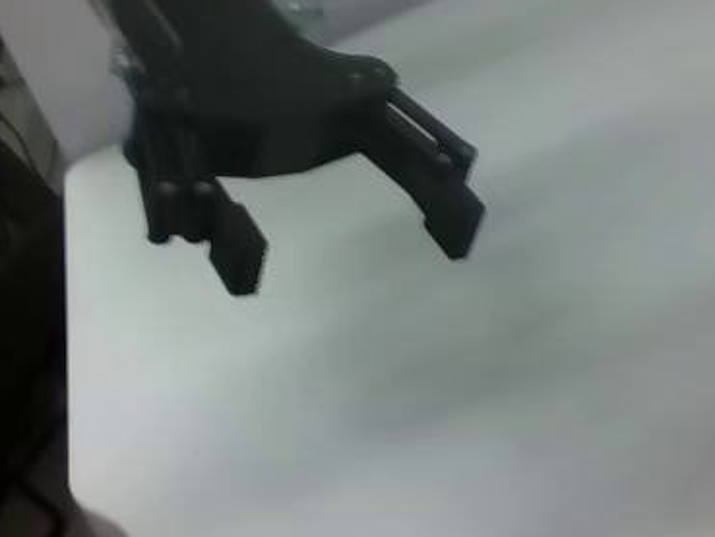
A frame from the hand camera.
Operator: For this image, is the camera closer to the spot at (580, 92) or not, when compared with the spot at (462, 390)? Reply YES or NO.
Robot: NO
Operator: What is the depth value of the spot at (435, 94)?
Robot: 26.4 inches
Operator: Depth-wise, the spot at (425, 4) or the spot at (591, 163): which comes first?
Robot: The spot at (591, 163)
Operator: What's the distance to the spot at (343, 8) from the camera position?
Robot: 34.1 inches
Operator: Check whether the distance from the camera to the spot at (714, 256) exceeds 38 inches. Reply YES or NO.
Robot: NO
Operator: How far are the spot at (580, 92) and the spot at (462, 390) from each other?
Robot: 9.2 inches
